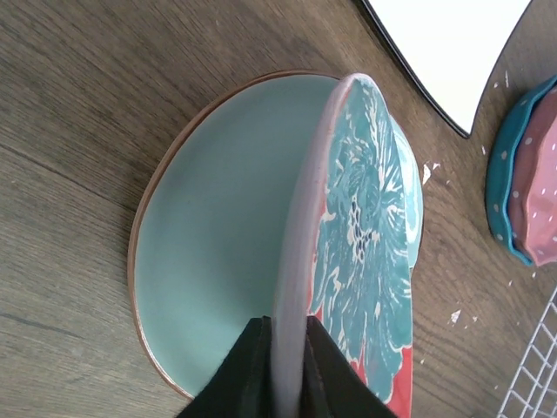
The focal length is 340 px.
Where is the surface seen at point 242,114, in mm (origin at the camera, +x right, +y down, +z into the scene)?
(-18, -44, 153)

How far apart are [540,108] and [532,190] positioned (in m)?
0.07

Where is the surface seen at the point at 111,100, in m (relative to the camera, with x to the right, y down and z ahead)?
(-0.075, -0.049, 0.149)

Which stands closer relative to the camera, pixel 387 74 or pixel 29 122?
pixel 29 122

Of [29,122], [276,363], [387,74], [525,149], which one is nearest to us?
[276,363]

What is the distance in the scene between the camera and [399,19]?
216 mm

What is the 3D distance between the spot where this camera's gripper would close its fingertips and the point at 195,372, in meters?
0.08

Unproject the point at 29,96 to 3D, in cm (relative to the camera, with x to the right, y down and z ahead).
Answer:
(-10.1, -4.6, 13.4)

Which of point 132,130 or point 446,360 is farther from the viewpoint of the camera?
point 446,360

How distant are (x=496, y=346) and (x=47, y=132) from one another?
1.620 ft

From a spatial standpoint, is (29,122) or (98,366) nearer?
(29,122)

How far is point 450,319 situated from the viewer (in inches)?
13.45

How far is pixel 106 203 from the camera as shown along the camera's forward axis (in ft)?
0.51

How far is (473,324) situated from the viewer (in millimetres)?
372

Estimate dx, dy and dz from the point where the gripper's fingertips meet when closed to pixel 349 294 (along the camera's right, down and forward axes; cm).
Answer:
(3.2, 0.5, 7.0)

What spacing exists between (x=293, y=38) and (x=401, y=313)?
0.18m

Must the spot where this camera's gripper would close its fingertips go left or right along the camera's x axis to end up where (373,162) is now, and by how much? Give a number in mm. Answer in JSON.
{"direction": "right", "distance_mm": 47}

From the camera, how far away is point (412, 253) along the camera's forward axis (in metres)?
0.24

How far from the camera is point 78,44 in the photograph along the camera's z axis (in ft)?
0.46

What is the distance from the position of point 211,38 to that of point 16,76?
0.275 feet

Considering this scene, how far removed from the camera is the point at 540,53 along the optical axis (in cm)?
34.5

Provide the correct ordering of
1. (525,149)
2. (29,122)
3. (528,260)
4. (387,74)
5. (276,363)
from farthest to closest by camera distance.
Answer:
(528,260) > (525,149) > (387,74) > (29,122) > (276,363)

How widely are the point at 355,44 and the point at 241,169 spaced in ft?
0.42

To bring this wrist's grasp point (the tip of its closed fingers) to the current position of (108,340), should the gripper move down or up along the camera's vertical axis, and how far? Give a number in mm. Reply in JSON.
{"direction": "down", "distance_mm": 28}

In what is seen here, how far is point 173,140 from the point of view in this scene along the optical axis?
0.16 meters

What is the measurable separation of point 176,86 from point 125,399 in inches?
6.37

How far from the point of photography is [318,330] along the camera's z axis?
79mm
